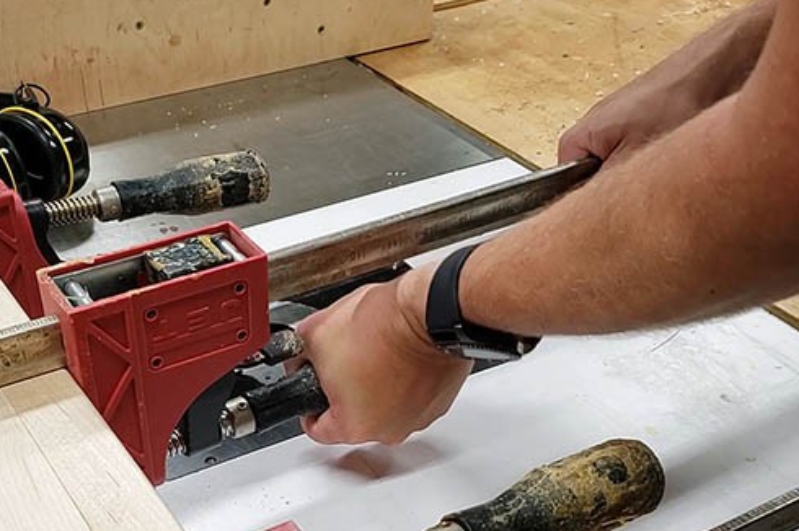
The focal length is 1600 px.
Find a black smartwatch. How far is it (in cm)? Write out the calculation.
Pixel: (463, 329)
Opposite edges: (432, 279), (501, 362)
Span in pixels = √((501 - 432)² + (362 - 279)²) = 108 px
Physical span ≈ 6.3 cm
Distance = focal length · physical span / span in pixels = 1600 · 6.3 / 108 = 93.3 cm
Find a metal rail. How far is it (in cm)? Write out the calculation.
Pixel: (418, 232)
Opposite edges: (271, 280), (597, 166)
Span in pixels = √((597 - 271)² + (280 - 166)²) = 345 px
Physical span ≈ 22.9 cm
Distance = focal length · physical span / span in pixels = 1600 · 22.9 / 345 = 106.2 cm
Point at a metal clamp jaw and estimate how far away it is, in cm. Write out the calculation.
Pixel: (163, 336)
Opposite edges: (121, 440), (206, 228)
Span in pixels = √((206 - 121)² + (440 - 228)²) = 228 px
Physical span ≈ 13.7 cm
Distance = focal length · physical span / span in pixels = 1600 · 13.7 / 228 = 96.1 cm
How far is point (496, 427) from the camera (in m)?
1.11
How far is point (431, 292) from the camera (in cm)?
93.9
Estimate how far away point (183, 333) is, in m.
0.95
